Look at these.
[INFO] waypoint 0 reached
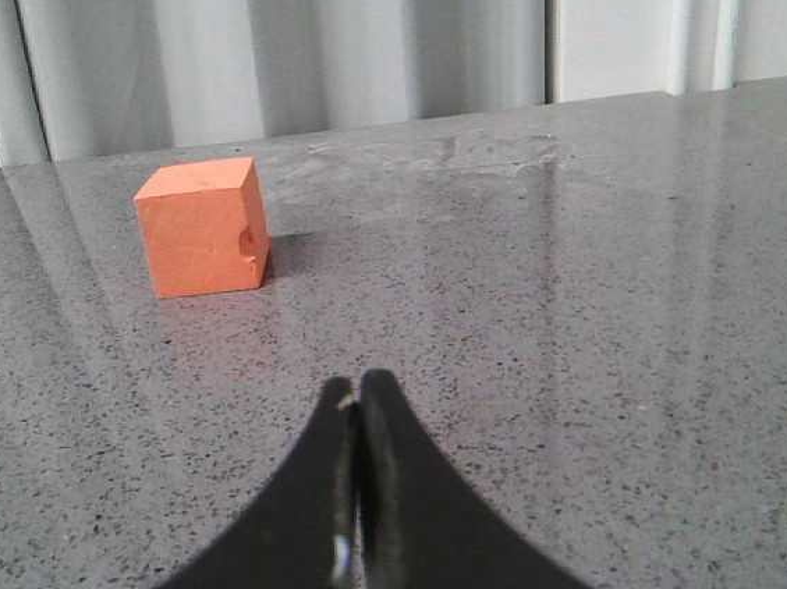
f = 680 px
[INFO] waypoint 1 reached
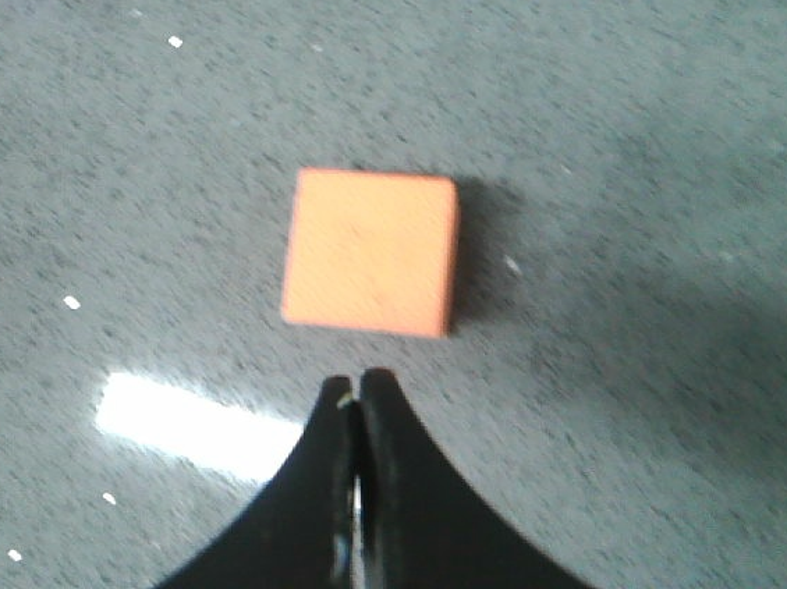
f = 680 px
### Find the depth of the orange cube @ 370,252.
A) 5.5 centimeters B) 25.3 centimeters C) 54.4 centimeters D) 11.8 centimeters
B

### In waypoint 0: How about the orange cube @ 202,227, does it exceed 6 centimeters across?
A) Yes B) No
A

